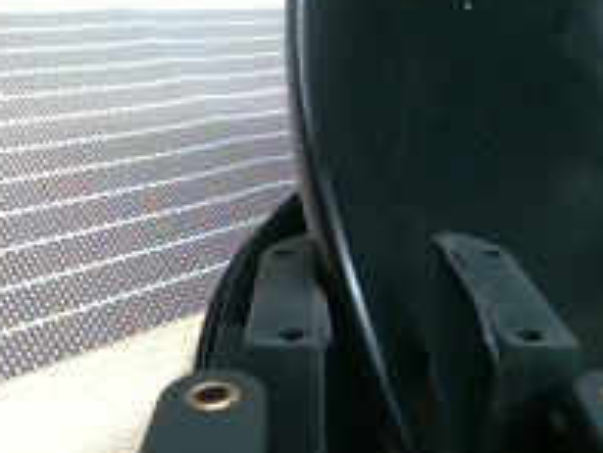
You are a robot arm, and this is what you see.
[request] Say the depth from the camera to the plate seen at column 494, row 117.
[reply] 0.177 meters
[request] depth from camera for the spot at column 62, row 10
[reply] 0.271 meters
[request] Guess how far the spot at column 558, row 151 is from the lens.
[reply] 0.188 meters
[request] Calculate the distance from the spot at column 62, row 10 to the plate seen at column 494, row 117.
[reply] 0.184 meters
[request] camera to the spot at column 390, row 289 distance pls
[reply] 0.105 meters
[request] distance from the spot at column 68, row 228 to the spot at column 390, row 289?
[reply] 0.121 meters
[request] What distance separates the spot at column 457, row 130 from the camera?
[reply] 0.167 meters
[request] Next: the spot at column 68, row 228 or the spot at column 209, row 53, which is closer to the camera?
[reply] The spot at column 68, row 228
